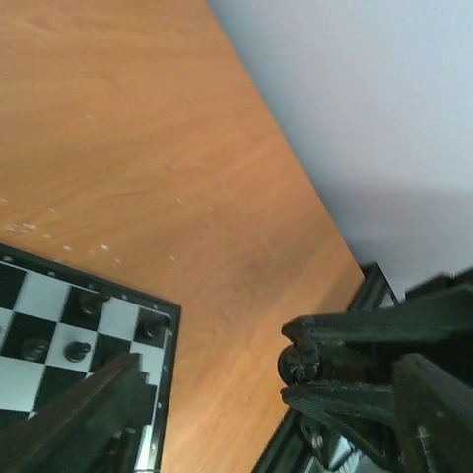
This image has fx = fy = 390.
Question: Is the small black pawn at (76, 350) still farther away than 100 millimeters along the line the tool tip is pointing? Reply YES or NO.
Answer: YES

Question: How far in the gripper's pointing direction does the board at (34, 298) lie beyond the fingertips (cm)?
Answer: 16.8 centimeters

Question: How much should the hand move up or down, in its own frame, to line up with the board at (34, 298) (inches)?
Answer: down by 3.5 inches

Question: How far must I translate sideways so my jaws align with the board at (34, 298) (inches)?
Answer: left by 6.9 inches

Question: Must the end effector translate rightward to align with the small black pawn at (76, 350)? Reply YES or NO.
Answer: NO

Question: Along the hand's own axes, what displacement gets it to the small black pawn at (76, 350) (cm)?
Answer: left by 14.7 centimeters, down by 12.8 centimeters, forward by 15.5 centimeters

